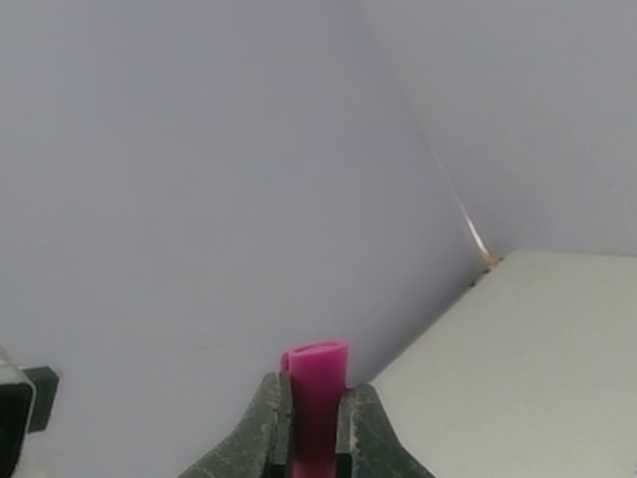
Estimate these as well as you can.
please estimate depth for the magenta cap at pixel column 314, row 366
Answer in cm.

Estimated at 14 cm.

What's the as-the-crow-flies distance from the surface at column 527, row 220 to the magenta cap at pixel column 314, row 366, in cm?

roughly 84 cm

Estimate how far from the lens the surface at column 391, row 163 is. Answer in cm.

Its depth is about 94 cm.

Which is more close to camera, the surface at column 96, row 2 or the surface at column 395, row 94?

The surface at column 96, row 2, it seems.

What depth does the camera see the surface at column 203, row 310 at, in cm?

The depth is 82 cm.

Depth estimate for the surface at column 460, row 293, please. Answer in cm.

101 cm or so.

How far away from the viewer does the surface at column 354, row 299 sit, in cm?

I'd estimate 92 cm.

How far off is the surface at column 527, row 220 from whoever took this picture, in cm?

I'd estimate 93 cm.

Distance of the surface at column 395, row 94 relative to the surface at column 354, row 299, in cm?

About 26 cm.

